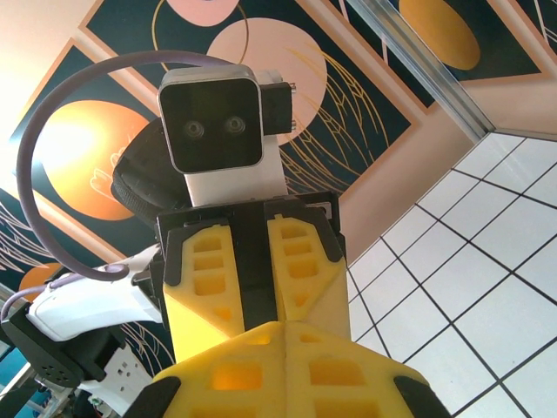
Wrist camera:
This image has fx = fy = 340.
[request] What distance is the point at [330, 335] from the camera at?
[A] 0.080 metres
[B] 0.161 metres
[C] 0.039 metres
[reply] A
[request] Camera-to-point at [306, 104] range?
[A] 1.959 metres
[B] 0.716 metres
[C] 1.184 metres
[reply] B
[request] Are the camera and the point at [403, 125] separated by more than 2 metres?
[A] Yes
[B] No
[reply] B
[request] What's the extra depth of the point at [42, 260] beyond the point at [478, 193]?
[A] 0.454 metres
[B] 0.212 metres
[reply] B
[request] Who's closer to the camera, the point at [45, 162] or the point at [490, 50]?
[A] the point at [490, 50]
[B] the point at [45, 162]
[reply] A
